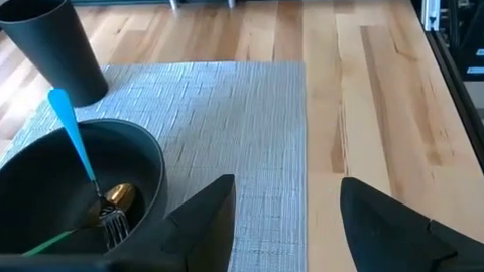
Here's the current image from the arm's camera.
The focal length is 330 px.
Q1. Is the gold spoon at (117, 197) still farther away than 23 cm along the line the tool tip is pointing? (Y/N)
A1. N

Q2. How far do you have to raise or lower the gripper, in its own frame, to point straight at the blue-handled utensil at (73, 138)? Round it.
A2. Move 5 cm down.

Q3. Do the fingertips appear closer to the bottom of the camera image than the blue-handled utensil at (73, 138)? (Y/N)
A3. Y.

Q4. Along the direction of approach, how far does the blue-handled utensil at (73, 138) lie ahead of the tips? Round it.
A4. 18 cm more.

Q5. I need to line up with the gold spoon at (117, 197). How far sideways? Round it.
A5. From here, 15 cm left.

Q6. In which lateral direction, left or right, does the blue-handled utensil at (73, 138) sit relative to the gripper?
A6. Easy: left.

